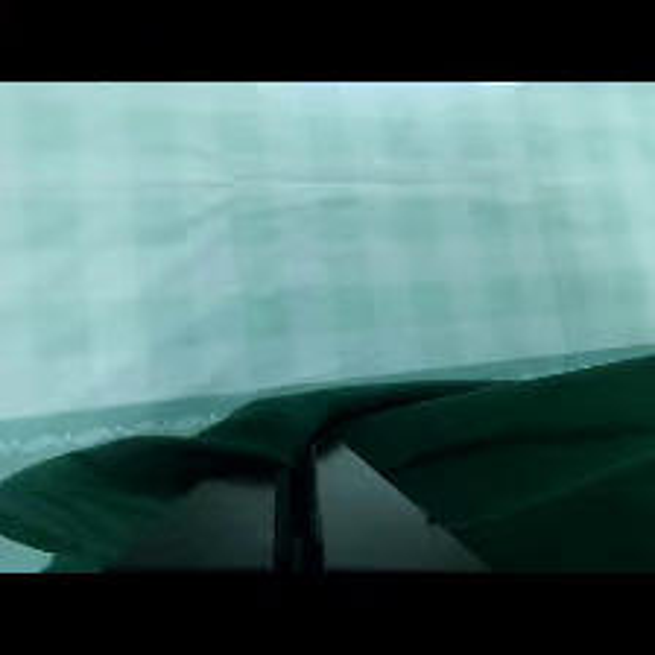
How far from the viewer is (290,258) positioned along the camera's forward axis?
0.571 meters

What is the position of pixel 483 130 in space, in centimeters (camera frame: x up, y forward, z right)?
(20.0, 67.1, 17.1)

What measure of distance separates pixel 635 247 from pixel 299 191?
1.177ft

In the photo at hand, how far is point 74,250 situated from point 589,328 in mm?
465

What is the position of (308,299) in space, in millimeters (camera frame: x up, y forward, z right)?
(32, 569, 3)

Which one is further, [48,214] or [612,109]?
[612,109]

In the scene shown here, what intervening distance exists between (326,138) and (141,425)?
0.292 metres

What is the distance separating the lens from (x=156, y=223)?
539mm

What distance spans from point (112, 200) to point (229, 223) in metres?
0.091

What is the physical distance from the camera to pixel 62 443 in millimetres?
481

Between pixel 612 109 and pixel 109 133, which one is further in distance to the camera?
pixel 612 109

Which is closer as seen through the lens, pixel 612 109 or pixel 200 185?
pixel 200 185

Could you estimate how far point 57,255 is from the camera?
50.8cm

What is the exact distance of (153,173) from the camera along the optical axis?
54.8cm

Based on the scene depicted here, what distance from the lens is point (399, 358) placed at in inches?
23.11

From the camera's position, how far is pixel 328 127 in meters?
0.614

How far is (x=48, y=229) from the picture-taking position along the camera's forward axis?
1.676 ft

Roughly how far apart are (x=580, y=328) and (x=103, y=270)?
43.3 cm

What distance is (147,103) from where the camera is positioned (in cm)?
56.1

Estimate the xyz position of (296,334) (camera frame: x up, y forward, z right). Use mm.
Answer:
(3, 559, -7)

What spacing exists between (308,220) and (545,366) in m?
0.254
